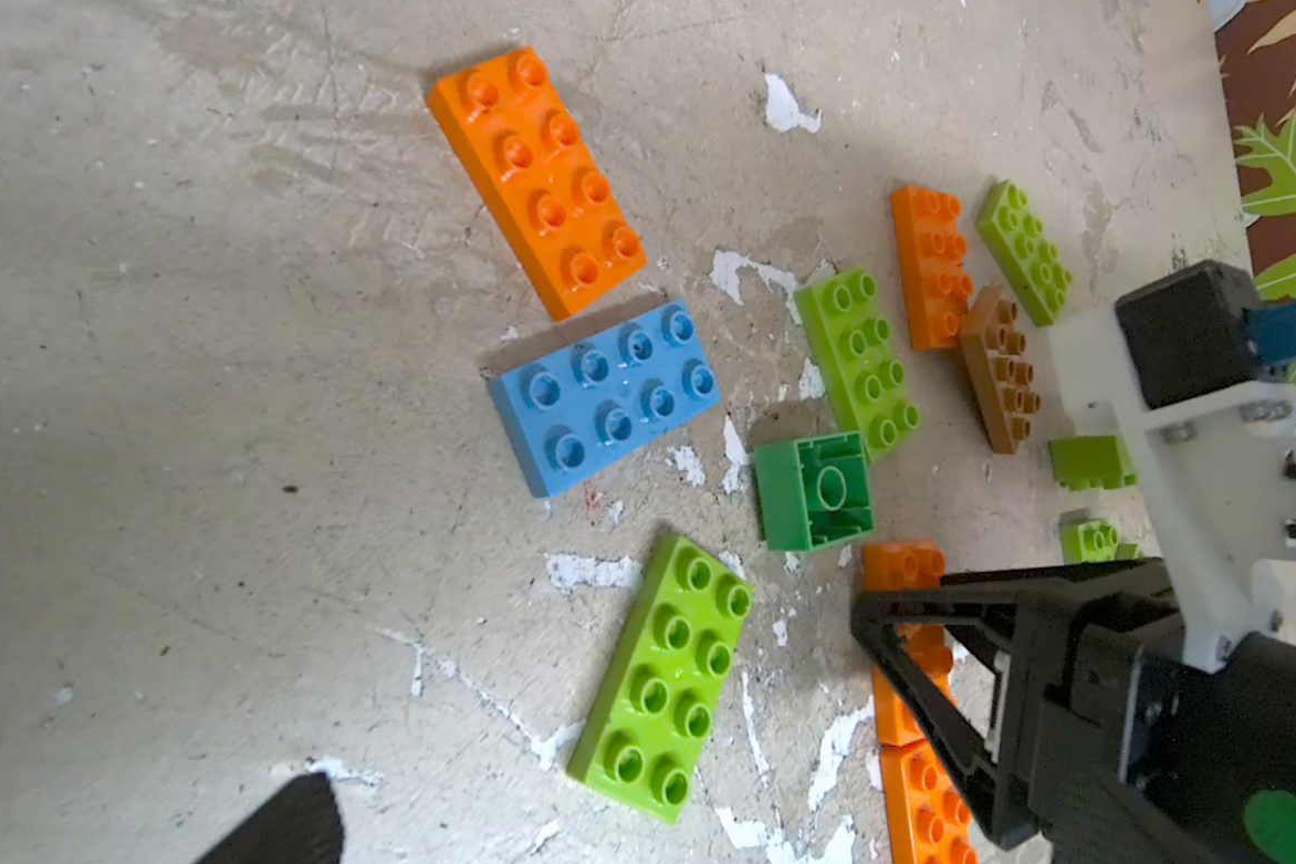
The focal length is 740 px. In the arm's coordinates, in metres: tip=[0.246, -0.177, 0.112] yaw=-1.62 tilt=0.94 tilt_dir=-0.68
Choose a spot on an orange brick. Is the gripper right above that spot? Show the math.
Orange brick: pixel (929, 211)
Where the gripper would land: (435, 718)
Error right in the image ≈ 0.180 m
Error up in the image ≈ 0.168 m
Image right, in the arm's axes = (cos(yaw), sin(yaw)) = (cos(-1.62), sin(-1.62)) = (-0.049, -0.999)
Image up, in the arm's axes = (-sin(yaw), cos(yaw)) = (0.999, -0.049)
Move = error right × image right + error up × image up = 0.180 × (-0.049, -0.999) + 0.168 × (0.999, -0.049) = (0.159, -0.188) m
New position = tip + move = (0.246, -0.177) + (0.159, -0.188) = (0.405, -0.365) m
Length of the move = √(0.159² + (-0.188)²) = 0.246 m
Lined up (within 0.02 m)? 0.246 ≥ 0.02, so no
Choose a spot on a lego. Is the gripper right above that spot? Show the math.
Lego: pixel (501, 115)
Where the gripper would land: (435, 718)
Error right in the image ≈ 0.000 m
Error up in the image ≈ 0.139 m
Image right, in the arm's axes = (cos(yaw), sin(yaw)) = (cos(-1.62), sin(-1.62)) = (-0.049, -0.999)
Image up, in the arm's axes = (-sin(yaw), cos(yaw)) = (0.999, -0.049)
Move = error right × image right + error up × image up = 0.000 × (-0.049, -0.999) + 0.139 × (0.999, -0.049) = (0.139, -0.007) m
New position = tip + move = (0.246, -0.177) + (0.139, -0.007) = (0.385, -0.184) m
Length of the move = √(0.139² + (-0.007)²) = 0.139 m
Lined up (within 0.02 m)? 0.139 ≥ 0.02, so no
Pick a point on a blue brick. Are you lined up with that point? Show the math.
Blue brick: pixel (612, 392)
Where the gripper would land: (435, 718)
Error right in the image ≈ 0.036 m
Error up in the image ≈ 0.076 m
Image right, in the arm's axes = (cos(yaw), sin(yaw)) = (cos(-1.62), sin(-1.62)) = (-0.049, -0.999)
Image up, in the arm's axes = (-sin(yaw), cos(yaw)) = (0.999, -0.049)
Move = error right × image right + error up × image up = 0.036 × (-0.049, -0.999) + 0.076 × (0.999, -0.049) = (0.074, -0.040) m
New position = tip + move = (0.246, -0.177) + (0.074, -0.040) = (0.320, -0.217) m
Length of the move = √(0.074² + (-0.040)²) = 0.084 m
Lined up (within 0.02 m)? 0.084 ≥ 0.02, so no
